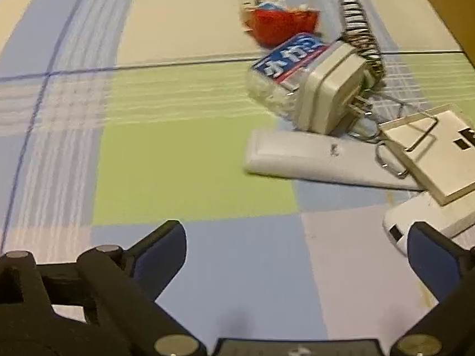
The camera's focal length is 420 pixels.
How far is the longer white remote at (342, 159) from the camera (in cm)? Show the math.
Actual size ≈ 12.0 cm
Opposite edges: (246, 150), (402, 165)
Apparent size = √((402 − 246)² + (165 − 150)²) = 157 px
Distance = focal length × actual size / apparent size = 420 × 12.0 / 157 = 32.1 cm
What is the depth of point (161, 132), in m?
0.329
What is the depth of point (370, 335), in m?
0.234
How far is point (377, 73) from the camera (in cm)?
37.0
